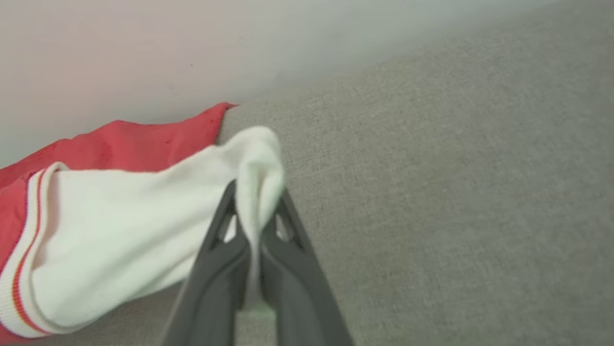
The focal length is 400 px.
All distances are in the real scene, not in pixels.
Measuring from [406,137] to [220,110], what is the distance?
0.156 meters

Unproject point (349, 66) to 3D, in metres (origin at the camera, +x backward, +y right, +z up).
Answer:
(-0.467, 0.049, 0.123)

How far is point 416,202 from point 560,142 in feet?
0.255

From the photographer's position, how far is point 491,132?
0.756 feet

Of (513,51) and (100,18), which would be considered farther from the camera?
(100,18)

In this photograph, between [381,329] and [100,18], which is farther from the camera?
[100,18]

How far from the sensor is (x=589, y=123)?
219 millimetres

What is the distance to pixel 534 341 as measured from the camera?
0.163 m

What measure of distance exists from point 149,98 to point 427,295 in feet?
1.296

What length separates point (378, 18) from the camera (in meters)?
0.427

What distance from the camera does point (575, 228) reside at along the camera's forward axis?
0.614ft

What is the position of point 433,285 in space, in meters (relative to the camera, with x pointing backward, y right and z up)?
(-0.185, 0.055, -0.049)

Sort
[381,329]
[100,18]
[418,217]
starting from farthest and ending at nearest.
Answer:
[100,18] > [418,217] > [381,329]

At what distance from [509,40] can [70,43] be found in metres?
0.404

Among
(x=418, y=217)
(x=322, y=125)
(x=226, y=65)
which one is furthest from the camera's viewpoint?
(x=226, y=65)

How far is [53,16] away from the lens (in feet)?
1.209

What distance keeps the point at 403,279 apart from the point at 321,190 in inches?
2.69

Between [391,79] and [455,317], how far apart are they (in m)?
0.169

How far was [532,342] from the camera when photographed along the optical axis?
0.164 meters

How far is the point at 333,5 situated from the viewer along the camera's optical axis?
409 mm

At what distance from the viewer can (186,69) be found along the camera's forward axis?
0.438 m

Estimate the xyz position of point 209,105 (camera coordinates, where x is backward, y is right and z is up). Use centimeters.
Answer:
(-48.0, -12.0, 8.3)
